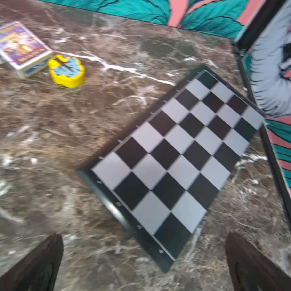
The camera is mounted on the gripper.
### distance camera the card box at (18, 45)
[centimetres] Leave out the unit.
25.3

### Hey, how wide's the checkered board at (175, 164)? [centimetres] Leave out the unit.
14.0

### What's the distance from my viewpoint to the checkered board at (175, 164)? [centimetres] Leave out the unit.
21.3

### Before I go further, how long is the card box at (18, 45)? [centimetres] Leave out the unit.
9.3

